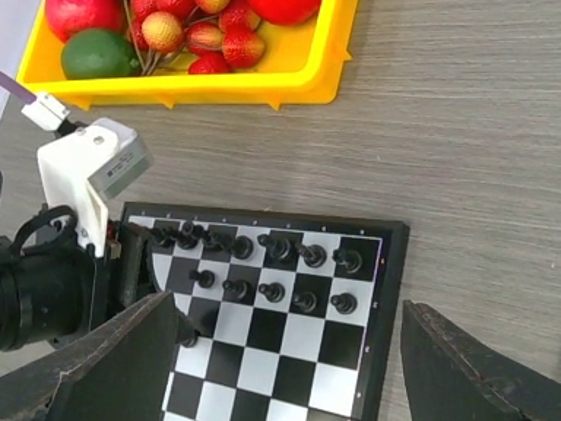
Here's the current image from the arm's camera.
The surface at <266, 31> is at a depth of 54.0 centimeters.
Between the surface at <433, 418> and the surface at <308, 374>, the one that lies farther from the camera is the surface at <308, 374>.
Measured in 3D, the distance from the surface at <433, 418> to the surface at <308, 374> is 30.2 centimeters.
The image puts the surface at <447, 272> at a depth of 39.3 centimeters.
From the lens, the surface at <230, 148> is about 52.6 centimeters away.
